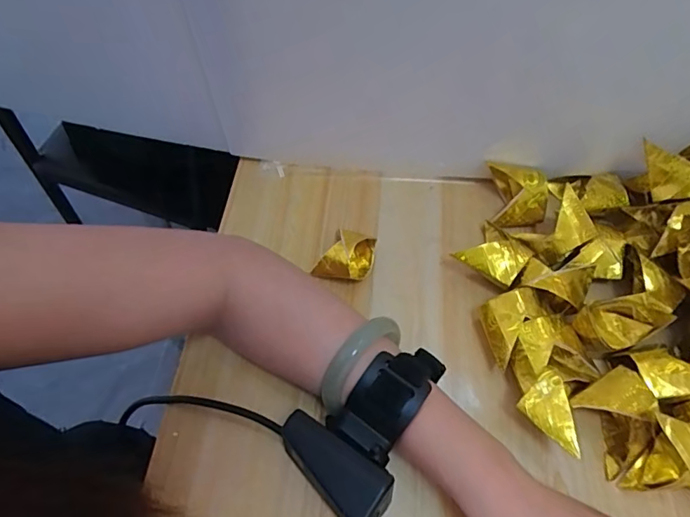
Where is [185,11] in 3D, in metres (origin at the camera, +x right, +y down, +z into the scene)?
(-0.095, -0.147, 0.281)

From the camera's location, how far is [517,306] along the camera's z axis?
0.316m

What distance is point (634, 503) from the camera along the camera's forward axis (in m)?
0.286

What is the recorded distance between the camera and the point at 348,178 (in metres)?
0.419

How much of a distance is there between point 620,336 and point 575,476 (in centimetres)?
9.8

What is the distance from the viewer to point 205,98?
405mm

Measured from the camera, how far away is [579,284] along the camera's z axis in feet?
1.088

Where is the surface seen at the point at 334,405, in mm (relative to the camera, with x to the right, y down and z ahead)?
(-6, 87, 280)

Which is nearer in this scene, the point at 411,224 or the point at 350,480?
the point at 350,480

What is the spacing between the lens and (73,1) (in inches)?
11.79

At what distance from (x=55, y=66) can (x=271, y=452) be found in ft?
1.126

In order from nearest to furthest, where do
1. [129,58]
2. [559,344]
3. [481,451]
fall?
[481,451] → [559,344] → [129,58]

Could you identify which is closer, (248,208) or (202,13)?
(202,13)

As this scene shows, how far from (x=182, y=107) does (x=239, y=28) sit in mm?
142

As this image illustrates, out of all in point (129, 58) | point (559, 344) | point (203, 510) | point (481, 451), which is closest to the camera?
point (481, 451)

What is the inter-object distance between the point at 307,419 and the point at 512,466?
0.115 metres

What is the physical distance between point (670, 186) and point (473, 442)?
0.235m

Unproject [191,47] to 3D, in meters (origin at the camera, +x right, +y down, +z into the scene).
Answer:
(-0.108, -0.148, 0.331)

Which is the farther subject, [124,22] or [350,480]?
[124,22]

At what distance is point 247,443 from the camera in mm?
306

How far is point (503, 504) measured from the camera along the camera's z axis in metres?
0.236

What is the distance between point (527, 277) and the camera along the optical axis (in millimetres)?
333
